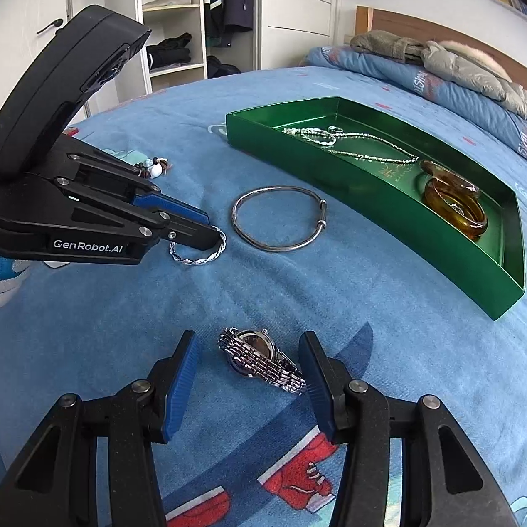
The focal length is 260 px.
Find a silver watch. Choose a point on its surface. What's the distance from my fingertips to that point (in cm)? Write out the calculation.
Where the fingertips would meet: pixel (251, 341), depth ≈ 12.9 cm
Silver watch: pixel (253, 355), depth ≈ 11.0 cm
Ahead = object depth - fingertip depth = 11.0 - 12.9 = -1.9 cm
Right of the fingertips ≈ 0.1 cm
Down from the fingertips ≈ 0.1 cm
Straight-line distance = sqrt(ahead^2 + right^2 + down^2) = sqrt((-1.9)^2 + 0.1^2 + 0.1^2) = 1.9 cm
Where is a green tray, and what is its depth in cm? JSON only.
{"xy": [380, 203], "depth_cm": 15.8}
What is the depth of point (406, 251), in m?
0.153
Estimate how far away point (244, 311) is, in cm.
13.3
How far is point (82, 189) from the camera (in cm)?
9.8
